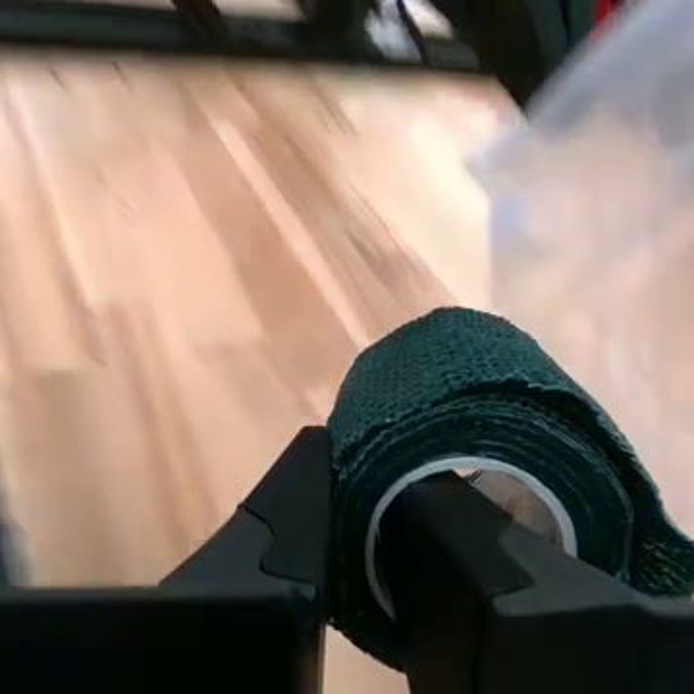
Which direction, up or down in its own view, must the hand go to point right at the green bandage roll at pixel (480,436)?
Answer: Up.
The green bandage roll at pixel (480,436), left or right of the fingertips, and how much, in inches?
Answer: Right by 0.6 in.
